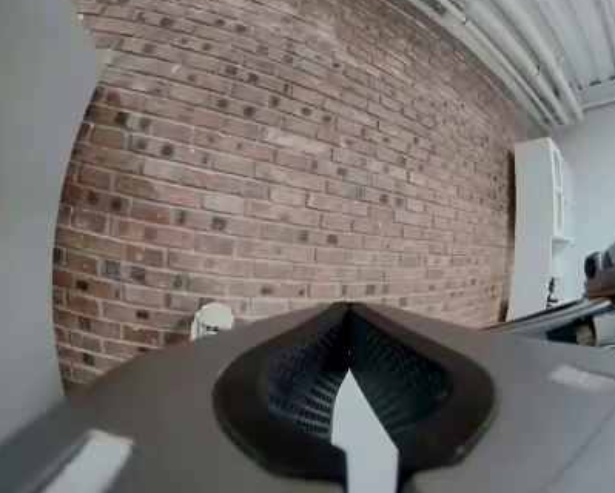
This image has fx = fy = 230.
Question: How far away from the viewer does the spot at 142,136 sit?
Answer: 53.1 cm

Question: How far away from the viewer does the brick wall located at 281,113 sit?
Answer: 64.6 cm

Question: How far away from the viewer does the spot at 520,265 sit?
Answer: 110.1 cm

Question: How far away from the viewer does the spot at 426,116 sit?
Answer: 84.8 cm

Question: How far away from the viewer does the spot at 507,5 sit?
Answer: 50.6 cm

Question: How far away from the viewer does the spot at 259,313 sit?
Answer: 71.1 cm

